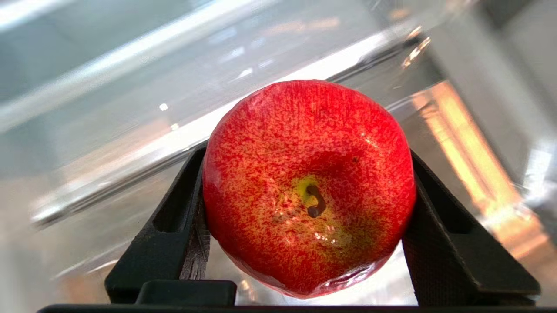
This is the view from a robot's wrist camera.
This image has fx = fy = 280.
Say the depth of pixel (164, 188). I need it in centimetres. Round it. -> Around 32 cm
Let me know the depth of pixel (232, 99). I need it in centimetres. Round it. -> Around 28 cm
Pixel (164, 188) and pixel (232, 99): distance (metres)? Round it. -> Around 0.13 m
